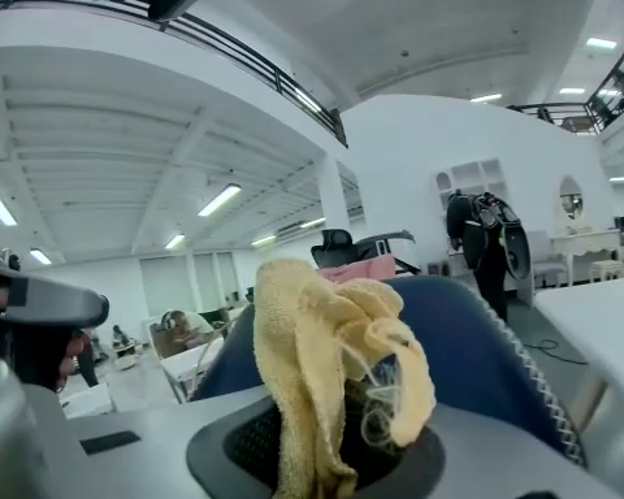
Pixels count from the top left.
Question: Measure how far the surface at (469, 294) and the surface at (182, 156) are from each other. In feet, please. No need to be exact.
Answer: About 8 ft

Question: Need depth of the surface at (165, 283) from the camera. In feet, please. No need to be exact.
Answer: About 15 ft

Question: Which is nearer to us in this shot, the surface at (469, 294) or the surface at (177, 325)?
Answer: The surface at (469, 294)

Question: Quick one: depth of the surface at (277, 161), in feet? No need to be exact.
Answer: About 9 ft

Question: Camera distance of the surface at (182, 156), in feet? No need to be exact.
Answer: About 6 ft

Question: Which is at less depth: the surface at (222, 272) or the surface at (415, 324)?
Answer: The surface at (415, 324)

